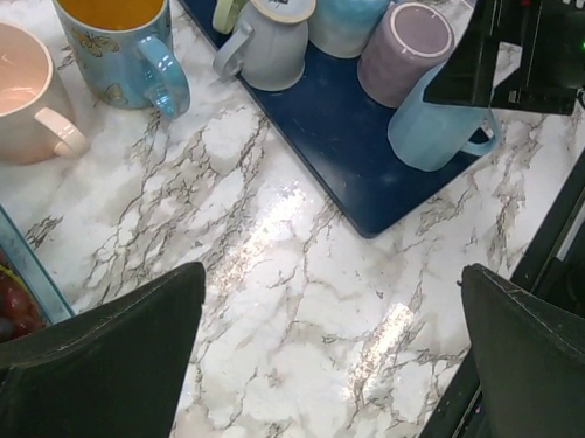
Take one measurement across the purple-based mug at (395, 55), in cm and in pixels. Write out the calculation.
Physical size ≈ 11.4 cm
Endpoints: (363, 88), (438, 13)
Size in pixels = √((438 - 363)² + (88 - 13)²) = 106 px
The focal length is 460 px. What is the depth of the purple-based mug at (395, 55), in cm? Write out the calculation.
Depth = focal length × physical size / size in pixels = 460 × 11.4 / 106 = 49.5 cm
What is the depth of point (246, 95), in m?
0.492
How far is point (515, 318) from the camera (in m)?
0.101
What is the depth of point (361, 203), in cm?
48.6
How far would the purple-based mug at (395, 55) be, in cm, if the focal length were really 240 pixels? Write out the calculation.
Depth = focal length × physical size / size in pixels = 240 × 11.4 / 106 = 25.8 cm
